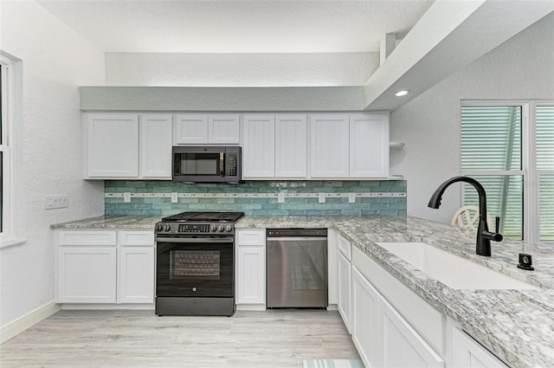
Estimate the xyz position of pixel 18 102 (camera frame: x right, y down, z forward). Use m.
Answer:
(-2.23, -0.70, 2.45)

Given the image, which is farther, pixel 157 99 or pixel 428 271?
pixel 157 99

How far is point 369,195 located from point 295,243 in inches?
51.0

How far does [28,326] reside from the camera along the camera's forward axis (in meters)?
2.47

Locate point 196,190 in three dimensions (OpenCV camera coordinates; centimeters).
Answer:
(-101, 8, 353)

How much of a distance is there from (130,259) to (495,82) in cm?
472

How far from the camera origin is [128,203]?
353 cm

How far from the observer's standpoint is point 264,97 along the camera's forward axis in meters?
3.15

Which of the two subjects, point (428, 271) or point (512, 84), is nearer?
point (428, 271)

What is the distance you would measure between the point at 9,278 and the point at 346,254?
9.09 feet

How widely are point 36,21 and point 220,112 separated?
5.89 feet

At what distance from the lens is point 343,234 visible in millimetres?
2367

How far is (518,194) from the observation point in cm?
362

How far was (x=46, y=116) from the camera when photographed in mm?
2686

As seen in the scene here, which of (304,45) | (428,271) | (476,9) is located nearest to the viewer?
(476,9)

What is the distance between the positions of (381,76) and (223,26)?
5.46 ft

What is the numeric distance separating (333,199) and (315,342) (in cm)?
169

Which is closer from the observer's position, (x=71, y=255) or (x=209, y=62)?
(x=71, y=255)

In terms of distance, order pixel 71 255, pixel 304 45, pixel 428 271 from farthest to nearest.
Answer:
pixel 304 45 → pixel 71 255 → pixel 428 271

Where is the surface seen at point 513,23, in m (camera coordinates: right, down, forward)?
(1.13, -0.77, 1.36)

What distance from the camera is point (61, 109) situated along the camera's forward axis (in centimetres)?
288

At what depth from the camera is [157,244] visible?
2.74 metres

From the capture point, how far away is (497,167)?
3.63 metres
